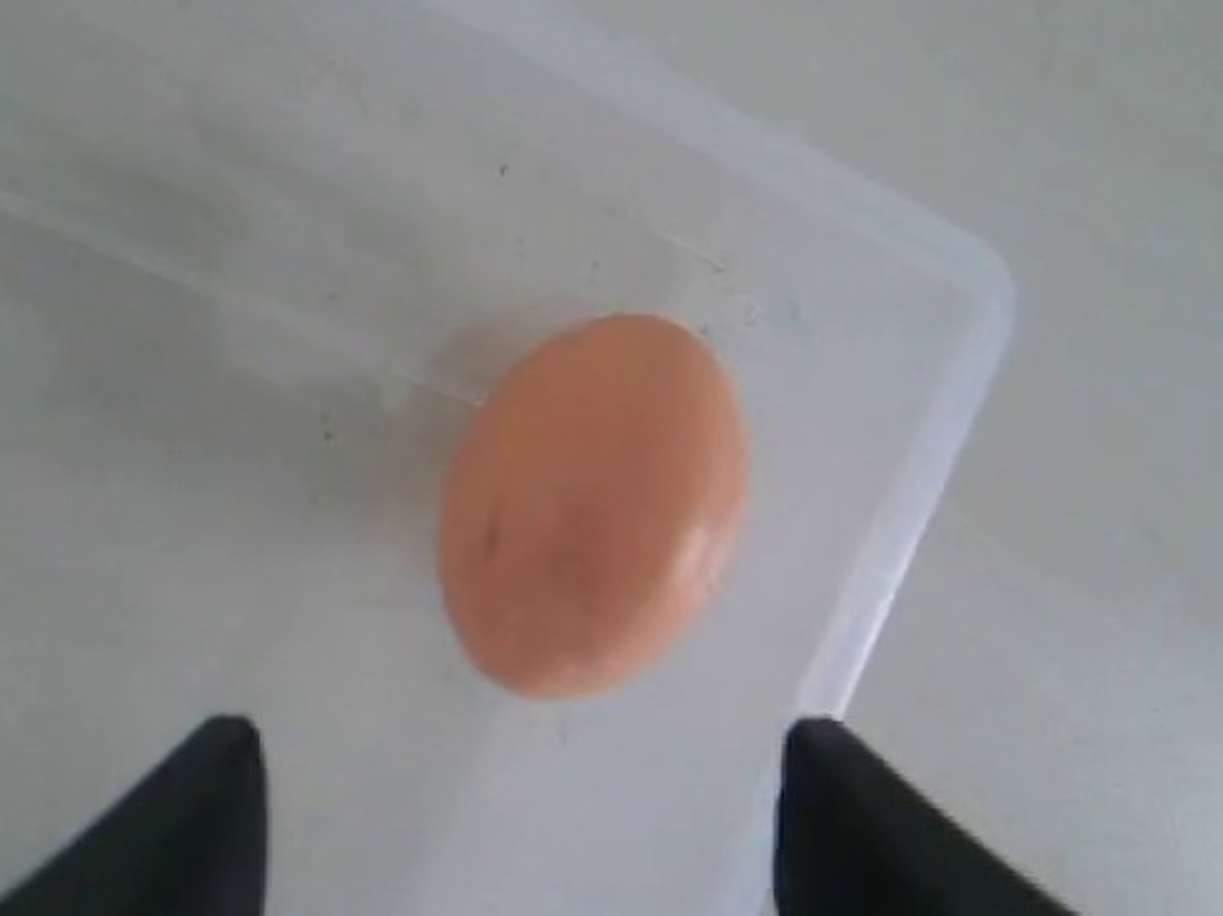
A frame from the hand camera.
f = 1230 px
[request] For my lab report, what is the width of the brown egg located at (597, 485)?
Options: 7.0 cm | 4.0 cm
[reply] 4.0 cm
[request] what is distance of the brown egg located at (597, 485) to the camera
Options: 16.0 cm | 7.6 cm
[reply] 16.0 cm
